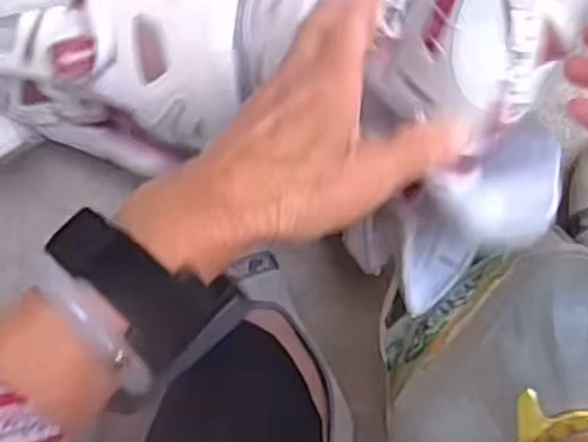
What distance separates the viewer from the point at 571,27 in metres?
0.373

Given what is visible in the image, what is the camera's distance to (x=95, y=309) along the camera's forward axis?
0.864 ft

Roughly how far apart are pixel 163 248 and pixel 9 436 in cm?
7.5

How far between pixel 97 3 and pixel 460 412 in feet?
0.902

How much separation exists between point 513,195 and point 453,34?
90 millimetres

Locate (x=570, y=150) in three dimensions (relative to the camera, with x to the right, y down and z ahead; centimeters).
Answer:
(22.6, -5.7, 57.8)

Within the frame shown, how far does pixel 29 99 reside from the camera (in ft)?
1.587

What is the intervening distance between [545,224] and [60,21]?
0.299m

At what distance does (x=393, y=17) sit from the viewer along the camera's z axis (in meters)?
0.380

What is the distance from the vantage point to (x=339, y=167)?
298mm

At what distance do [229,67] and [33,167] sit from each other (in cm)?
28.2

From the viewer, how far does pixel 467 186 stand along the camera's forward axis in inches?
15.67

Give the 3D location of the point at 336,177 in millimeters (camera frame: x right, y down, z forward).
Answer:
(18, -18, 296)

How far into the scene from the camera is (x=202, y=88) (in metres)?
0.397

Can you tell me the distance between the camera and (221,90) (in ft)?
1.296

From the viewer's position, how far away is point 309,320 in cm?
65.6

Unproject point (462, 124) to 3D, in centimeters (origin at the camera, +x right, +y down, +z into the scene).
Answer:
(9.0, -5.2, 38.4)

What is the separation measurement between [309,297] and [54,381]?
41.1 cm
